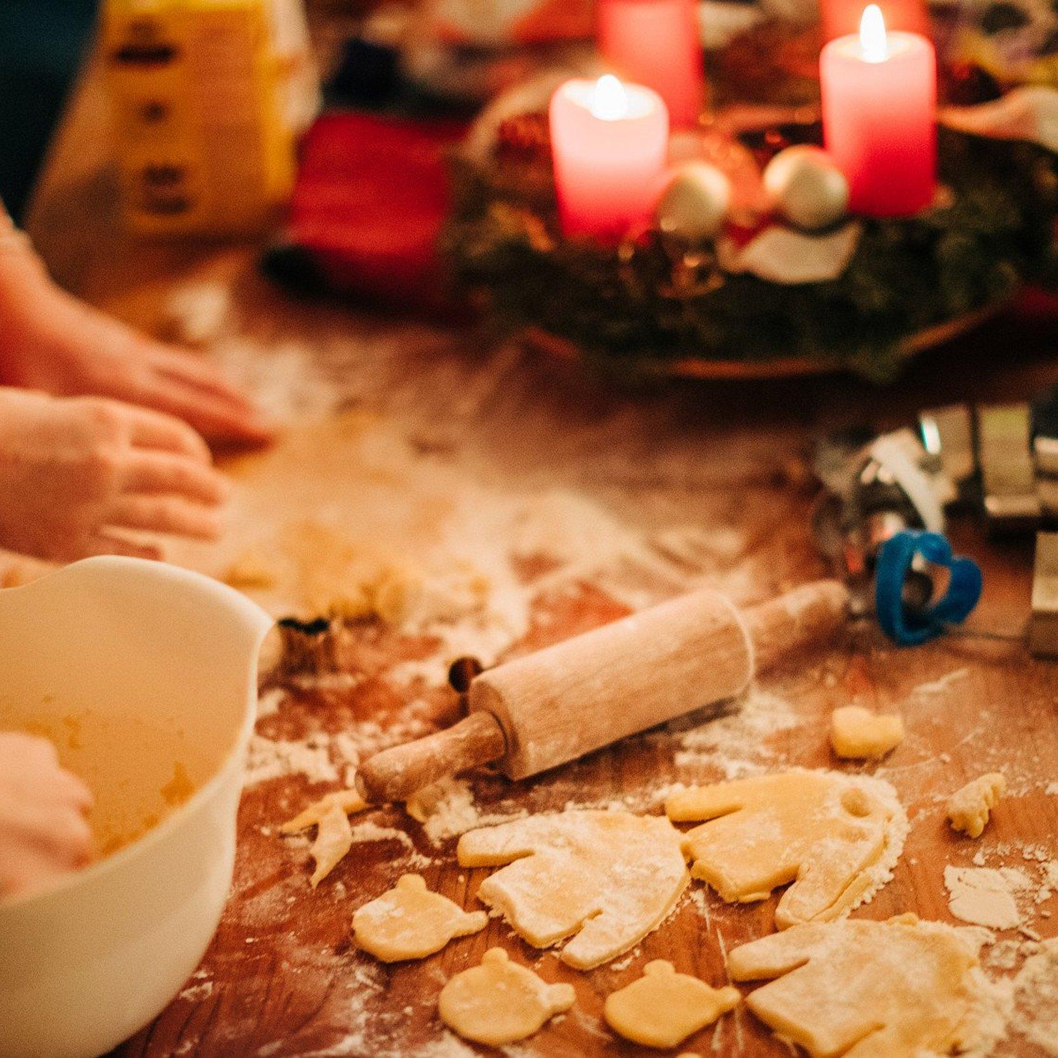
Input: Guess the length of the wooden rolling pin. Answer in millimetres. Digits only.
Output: 220
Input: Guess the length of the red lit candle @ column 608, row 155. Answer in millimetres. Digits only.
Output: 82
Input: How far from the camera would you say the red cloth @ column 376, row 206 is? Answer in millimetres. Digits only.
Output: 1174
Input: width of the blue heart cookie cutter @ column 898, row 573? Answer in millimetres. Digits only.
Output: 47
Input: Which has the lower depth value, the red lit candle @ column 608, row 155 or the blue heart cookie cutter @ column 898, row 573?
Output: blue heart cookie cutter
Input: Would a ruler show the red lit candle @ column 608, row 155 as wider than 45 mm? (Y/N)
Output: Y
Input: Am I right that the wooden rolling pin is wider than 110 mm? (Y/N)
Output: N
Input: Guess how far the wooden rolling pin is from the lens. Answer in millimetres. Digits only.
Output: 798
